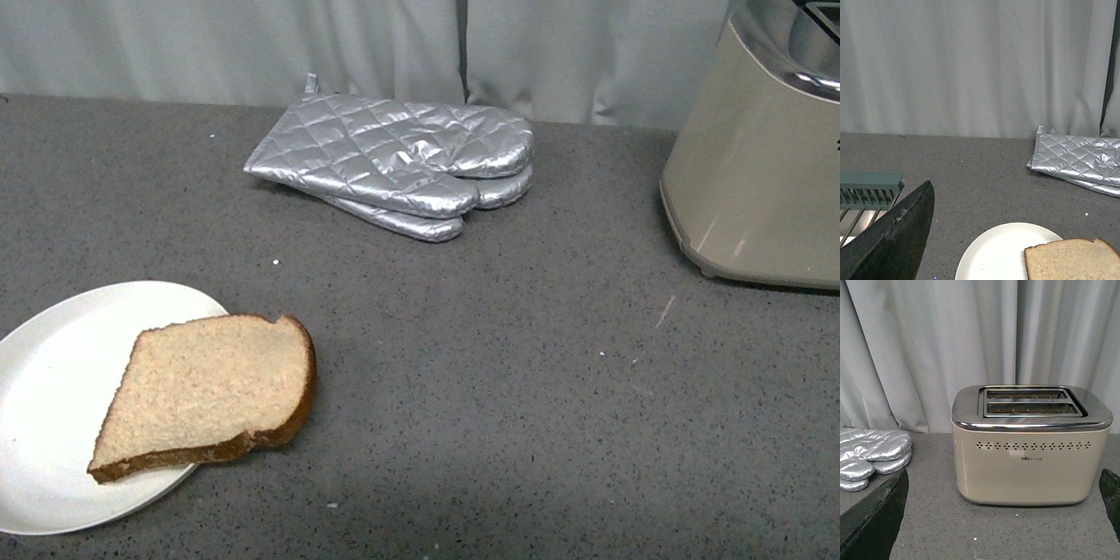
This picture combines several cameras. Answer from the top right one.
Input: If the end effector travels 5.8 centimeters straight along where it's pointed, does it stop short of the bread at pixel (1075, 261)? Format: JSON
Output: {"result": true}
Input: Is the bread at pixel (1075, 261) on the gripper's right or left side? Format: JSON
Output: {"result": "right"}
